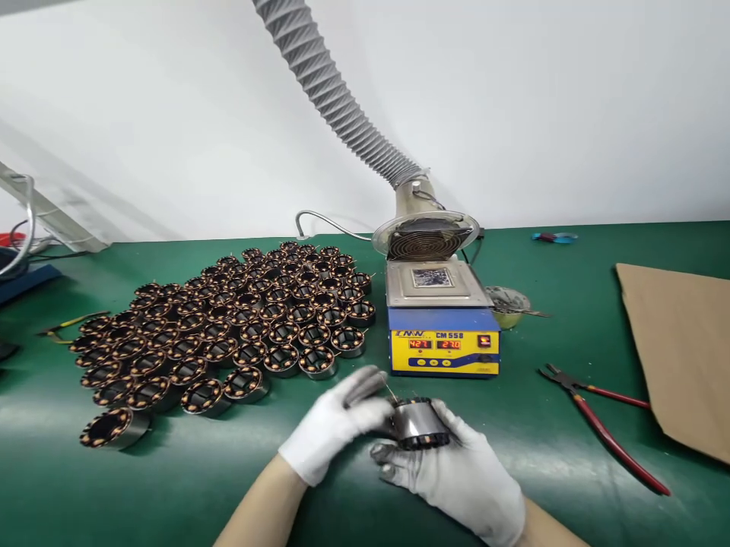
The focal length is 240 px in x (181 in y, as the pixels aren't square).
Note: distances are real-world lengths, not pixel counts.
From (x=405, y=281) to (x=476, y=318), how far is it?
0.392ft

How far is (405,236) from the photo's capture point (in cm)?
39.0

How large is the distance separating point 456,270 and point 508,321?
0.13 m

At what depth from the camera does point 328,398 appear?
264 millimetres

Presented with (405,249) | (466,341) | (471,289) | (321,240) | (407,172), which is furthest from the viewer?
(321,240)

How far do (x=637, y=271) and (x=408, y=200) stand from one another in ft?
1.64

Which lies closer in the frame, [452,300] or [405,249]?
[452,300]

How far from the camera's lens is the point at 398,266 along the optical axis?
0.43 m

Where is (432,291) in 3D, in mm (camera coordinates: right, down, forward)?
(101, 35, 369)

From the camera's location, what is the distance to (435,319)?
33.8 cm

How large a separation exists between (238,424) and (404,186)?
0.58 meters

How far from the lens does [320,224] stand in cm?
78.3

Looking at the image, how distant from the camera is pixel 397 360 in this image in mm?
336

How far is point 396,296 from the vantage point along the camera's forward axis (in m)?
0.37

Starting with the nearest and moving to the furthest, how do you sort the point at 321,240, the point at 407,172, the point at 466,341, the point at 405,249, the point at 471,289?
the point at 466,341 → the point at 471,289 → the point at 405,249 → the point at 407,172 → the point at 321,240

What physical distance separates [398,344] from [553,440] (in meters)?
0.21

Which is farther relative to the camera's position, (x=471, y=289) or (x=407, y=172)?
(x=407, y=172)

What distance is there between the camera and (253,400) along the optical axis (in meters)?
0.33

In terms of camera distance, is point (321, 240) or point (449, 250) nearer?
point (449, 250)

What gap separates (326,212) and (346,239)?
12.6 centimetres

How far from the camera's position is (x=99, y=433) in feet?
0.87

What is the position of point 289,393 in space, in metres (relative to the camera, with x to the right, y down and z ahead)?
(-0.113, 0.238, 0.352)

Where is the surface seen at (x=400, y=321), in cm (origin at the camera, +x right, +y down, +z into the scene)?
(4.9, 8.8, 33.8)
